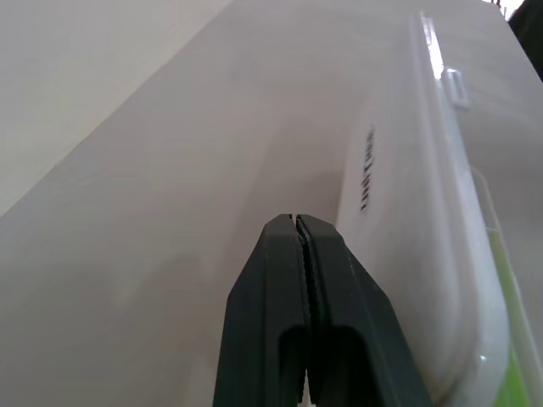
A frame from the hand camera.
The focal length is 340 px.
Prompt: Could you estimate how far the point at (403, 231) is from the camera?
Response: About 9.6 centimeters

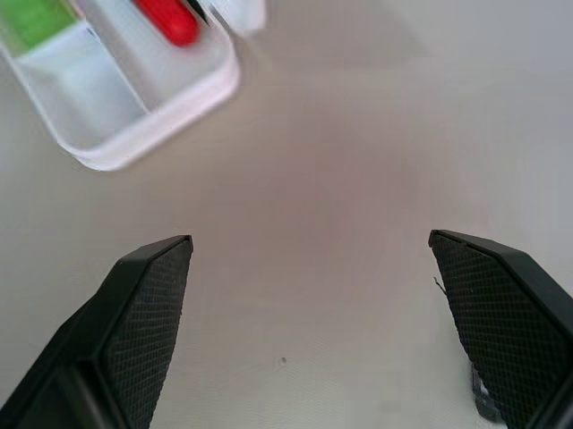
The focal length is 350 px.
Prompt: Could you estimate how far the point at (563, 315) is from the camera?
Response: About 5.8 centimeters

